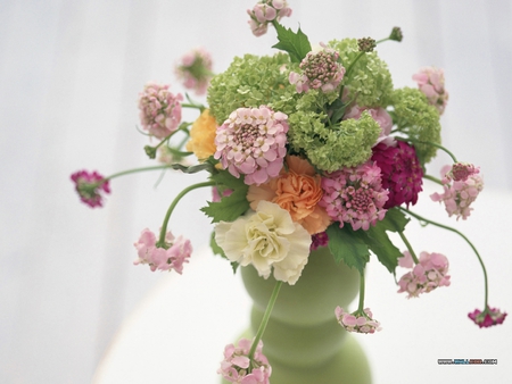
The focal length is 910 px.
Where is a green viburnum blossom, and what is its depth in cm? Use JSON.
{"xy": [253, 85], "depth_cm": 67.8}
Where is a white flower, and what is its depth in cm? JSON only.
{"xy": [266, 242], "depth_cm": 64.7}
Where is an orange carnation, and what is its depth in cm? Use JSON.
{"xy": [295, 194], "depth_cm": 66.2}
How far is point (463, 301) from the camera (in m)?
0.921
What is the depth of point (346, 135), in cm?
64.3
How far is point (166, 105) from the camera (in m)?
0.737
